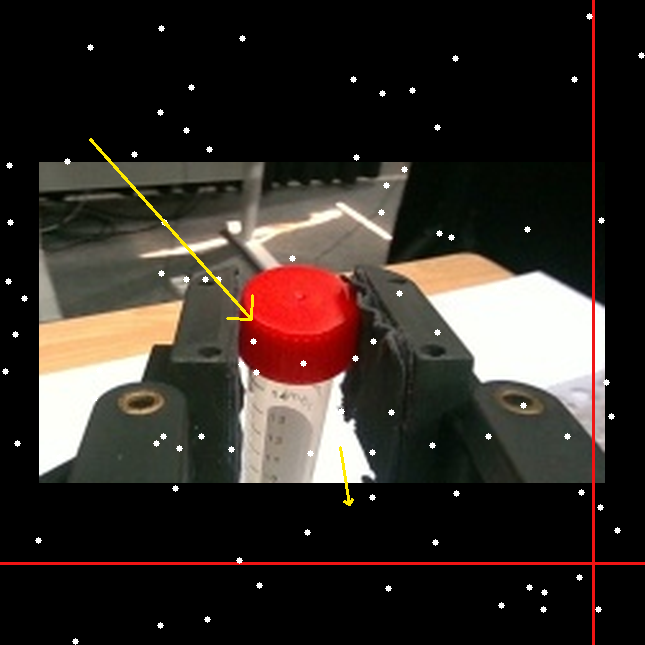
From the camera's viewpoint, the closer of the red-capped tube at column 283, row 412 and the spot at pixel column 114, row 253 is the red-capped tube at column 283, row 412.
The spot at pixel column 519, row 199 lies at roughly 1.4 meters from the camera.
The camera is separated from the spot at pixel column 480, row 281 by 0.7 meters.
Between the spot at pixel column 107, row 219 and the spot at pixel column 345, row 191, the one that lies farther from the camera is the spot at pixel column 345, row 191.
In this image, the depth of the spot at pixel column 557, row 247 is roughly 1.3 meters.
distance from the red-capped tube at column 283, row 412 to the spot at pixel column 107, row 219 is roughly 2.1 meters
